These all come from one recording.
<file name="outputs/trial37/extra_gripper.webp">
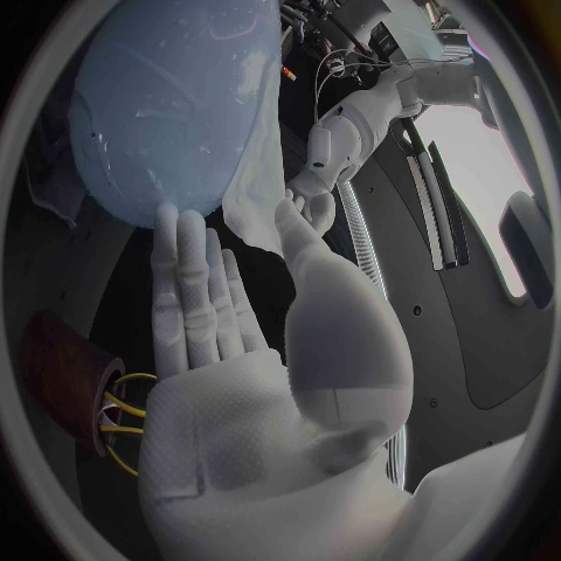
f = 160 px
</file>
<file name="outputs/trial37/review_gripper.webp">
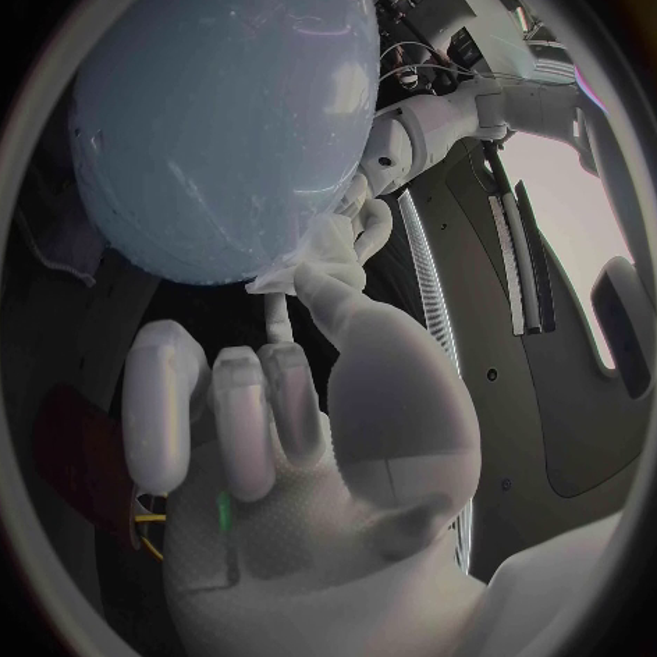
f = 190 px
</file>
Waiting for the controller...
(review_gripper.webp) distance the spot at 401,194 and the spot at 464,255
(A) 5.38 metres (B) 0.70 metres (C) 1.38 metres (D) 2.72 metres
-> (C) 1.38 metres
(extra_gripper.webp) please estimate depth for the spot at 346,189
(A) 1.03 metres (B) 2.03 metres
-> (B) 2.03 metres
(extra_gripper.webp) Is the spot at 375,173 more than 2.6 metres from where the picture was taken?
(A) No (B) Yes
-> (A) No
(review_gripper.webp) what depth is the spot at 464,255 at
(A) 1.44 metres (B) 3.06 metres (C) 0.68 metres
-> (A) 1.44 metres
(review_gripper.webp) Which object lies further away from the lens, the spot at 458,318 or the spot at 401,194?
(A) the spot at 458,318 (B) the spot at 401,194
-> (B) the spot at 401,194
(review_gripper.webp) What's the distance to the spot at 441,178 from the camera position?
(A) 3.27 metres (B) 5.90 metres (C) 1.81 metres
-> (C) 1.81 metres
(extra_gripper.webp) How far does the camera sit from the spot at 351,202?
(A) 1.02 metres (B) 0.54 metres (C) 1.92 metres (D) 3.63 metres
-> (C) 1.92 metres
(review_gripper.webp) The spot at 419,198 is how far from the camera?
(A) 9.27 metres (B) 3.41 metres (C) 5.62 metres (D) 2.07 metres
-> (D) 2.07 metres
